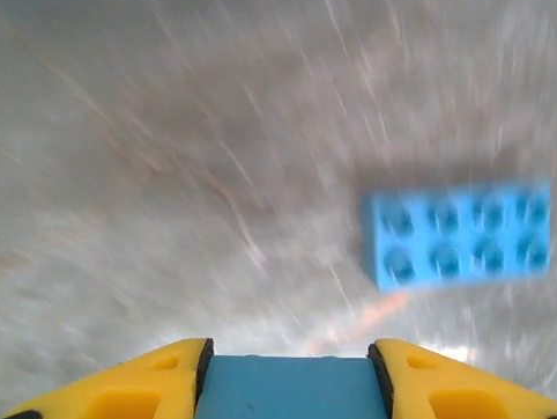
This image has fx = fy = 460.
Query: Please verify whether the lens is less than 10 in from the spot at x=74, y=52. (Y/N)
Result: Y
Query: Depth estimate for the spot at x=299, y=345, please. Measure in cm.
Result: 17.7 cm
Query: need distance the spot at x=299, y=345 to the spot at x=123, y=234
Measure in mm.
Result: 79 mm
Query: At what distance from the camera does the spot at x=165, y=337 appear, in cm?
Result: 17.2 cm
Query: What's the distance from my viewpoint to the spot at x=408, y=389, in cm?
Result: 7.0 cm
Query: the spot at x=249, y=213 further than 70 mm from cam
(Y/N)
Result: Y
